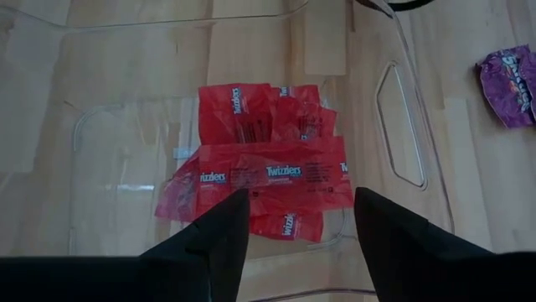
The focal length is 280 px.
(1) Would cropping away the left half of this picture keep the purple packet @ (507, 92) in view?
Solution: yes
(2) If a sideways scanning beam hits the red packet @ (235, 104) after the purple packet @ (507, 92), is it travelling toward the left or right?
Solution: left
